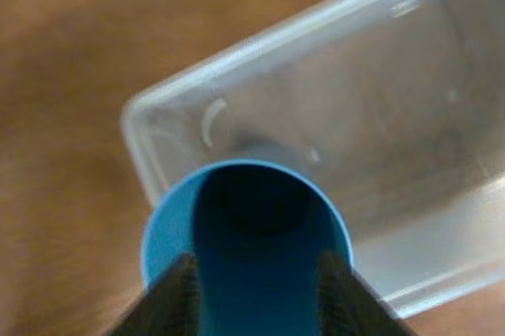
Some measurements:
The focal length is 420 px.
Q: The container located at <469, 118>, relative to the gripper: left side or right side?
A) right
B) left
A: A) right
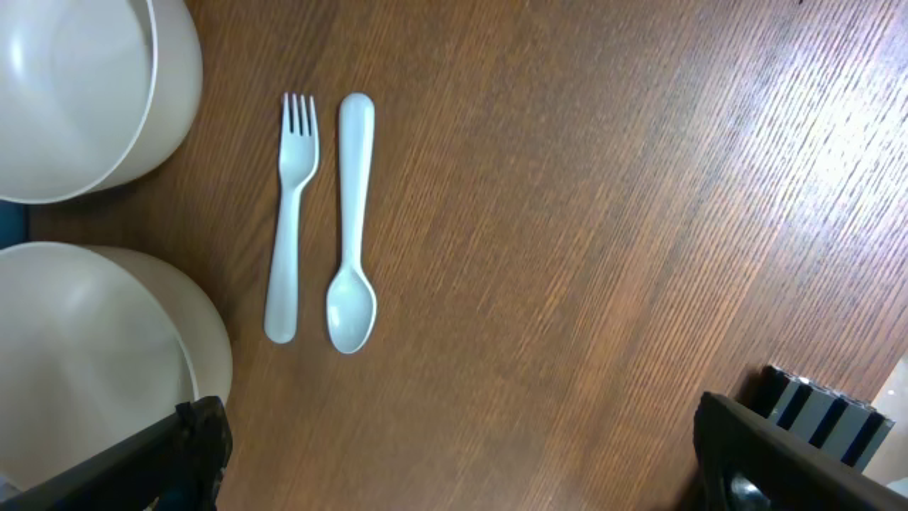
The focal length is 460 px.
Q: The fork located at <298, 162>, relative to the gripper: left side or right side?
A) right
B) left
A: B) left
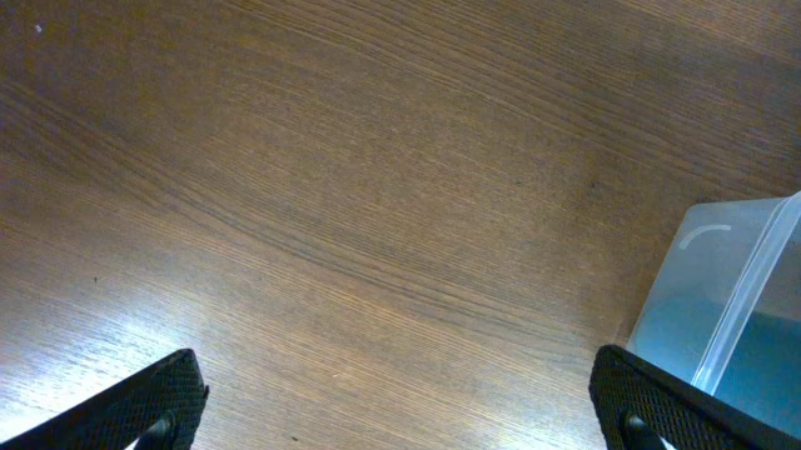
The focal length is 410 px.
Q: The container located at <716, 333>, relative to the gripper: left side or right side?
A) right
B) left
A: A) right
